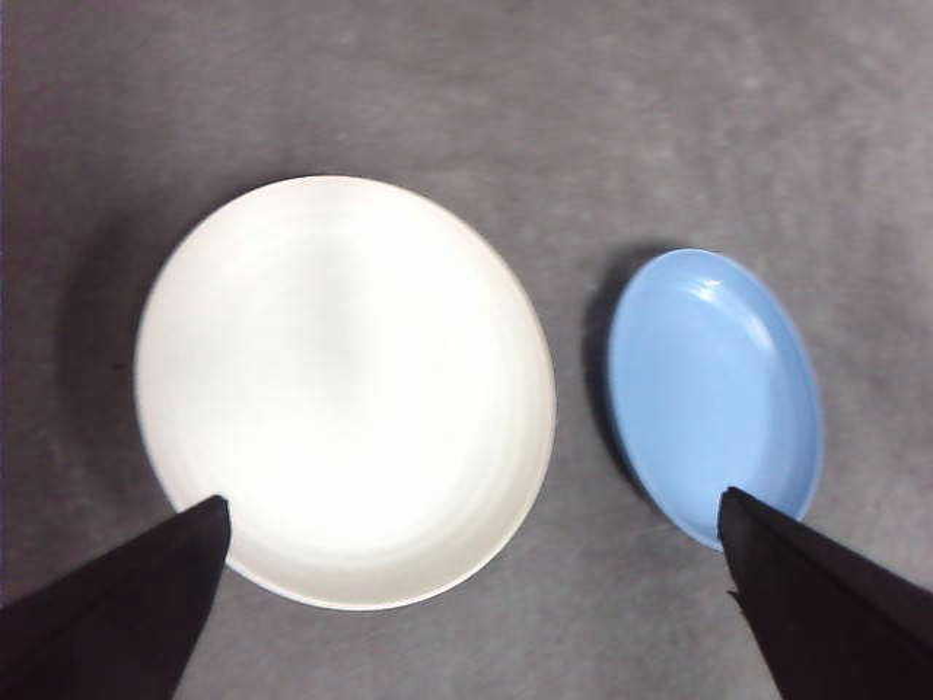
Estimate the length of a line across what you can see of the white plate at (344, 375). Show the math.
Physical span ≈ 20.2 cm
Edge pixels: (194, 231), (497, 550)
Apparent span = √((497 - 194)² + (550 - 231)²) = 440 px
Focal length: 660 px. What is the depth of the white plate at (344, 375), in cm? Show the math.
Depth = focal length · physical span / apparent span = 660 · 20.2 / 440 = 30.3 cm
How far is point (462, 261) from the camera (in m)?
0.360
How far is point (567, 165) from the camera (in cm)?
44.4
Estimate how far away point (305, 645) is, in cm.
29.1
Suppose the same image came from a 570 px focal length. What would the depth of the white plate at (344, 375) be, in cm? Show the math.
Depth = focal length · physical span / apparent span = 570 · 20.2 / 440 = 26.2 cm
